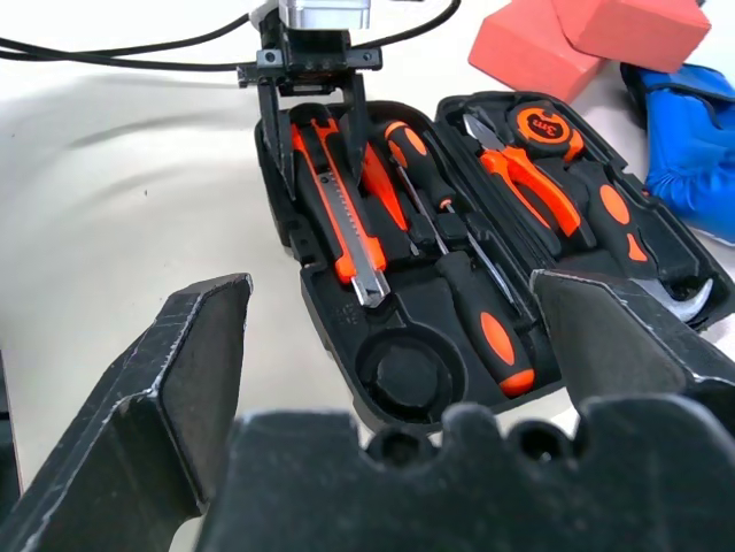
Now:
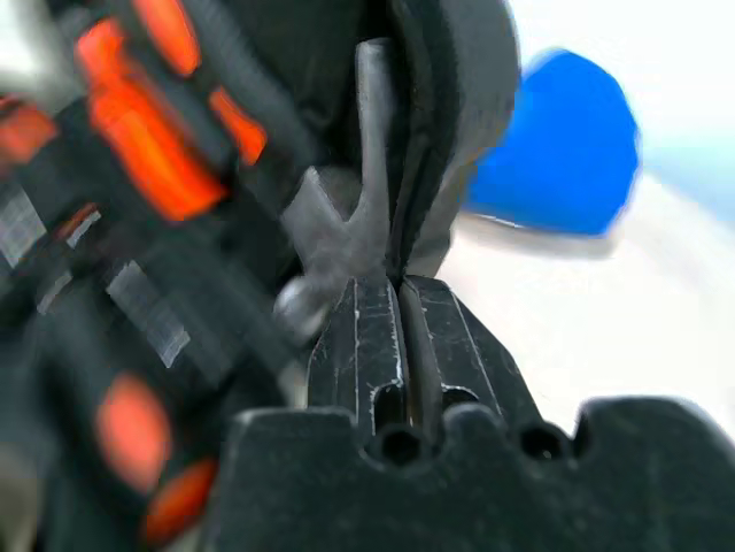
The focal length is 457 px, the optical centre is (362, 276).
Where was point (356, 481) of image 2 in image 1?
on the gripper
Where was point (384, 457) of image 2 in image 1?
on the gripper
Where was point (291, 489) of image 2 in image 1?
on the gripper
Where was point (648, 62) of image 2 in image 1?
out of view
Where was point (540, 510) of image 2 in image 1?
on the gripper
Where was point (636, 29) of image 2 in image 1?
out of view
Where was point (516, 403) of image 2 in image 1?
on the gripper
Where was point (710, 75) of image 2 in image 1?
out of view
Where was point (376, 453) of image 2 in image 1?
on the gripper
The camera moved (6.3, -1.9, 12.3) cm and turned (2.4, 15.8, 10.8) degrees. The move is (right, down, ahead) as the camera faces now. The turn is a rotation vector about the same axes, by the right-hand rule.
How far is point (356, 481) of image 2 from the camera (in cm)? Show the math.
Match in image 1: it moves with the camera, so can't triangulate
Estimated depth ≈ 5.3 cm
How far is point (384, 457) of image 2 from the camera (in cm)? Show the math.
Match in image 1: it moves with the camera, so can't triangulate
Estimated depth ≈ 6.3 cm
